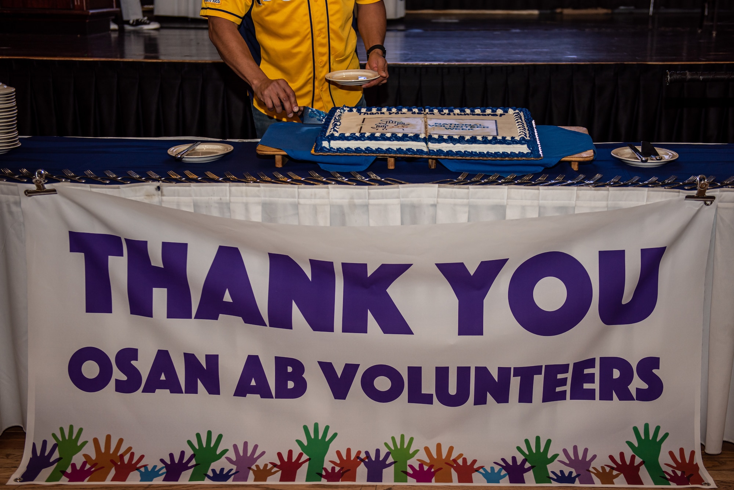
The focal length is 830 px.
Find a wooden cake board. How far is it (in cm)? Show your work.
Position in the image: (431, 161)
Opposite edges: (257, 152), (592, 149)
Size in the image = sqrt((592 - 257)**2 + (152 - 149)**2) = 335 px
Real size ~ 96.1 cm
Distance = focal length * real size / size in the image = 830 * 96.1 / 335 = 238.1 cm
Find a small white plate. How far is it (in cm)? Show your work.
Position in the image: (650, 161)
Opposite edges: (611, 155), (676, 158)
Size in the image = sqrt((676 - 611)**2 + (158 - 155)**2) = 65 px
Real size ~ 19.2 cm
Distance = focal length * real size / size in the image = 830 * 19.2 / 65 = 245.2 cm
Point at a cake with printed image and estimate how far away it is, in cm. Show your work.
Position in the image: (429, 131)
Opposite edges: (321, 131), (537, 135)
Size in the image = sqrt((537 - 321)**2 + (135 - 131)**2) = 216 px
Real size ~ 62.2 cm
Distance = focal length * real size / size in the image = 830 * 62.2 / 216 = 239.0 cm
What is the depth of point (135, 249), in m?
2.242
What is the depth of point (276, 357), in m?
2.286
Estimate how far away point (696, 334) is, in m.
2.237
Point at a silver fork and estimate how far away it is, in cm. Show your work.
Position in the image: (347, 179)
Opposite edges: (331, 174), (378, 184)
Size in the image = sqrt((378 - 331)**2 + (184 - 174)**2) = 48 px
Real size ~ 13.5 cm
Distance = focal length * real size / size in the image = 830 * 13.5 / 48 = 233.4 cm
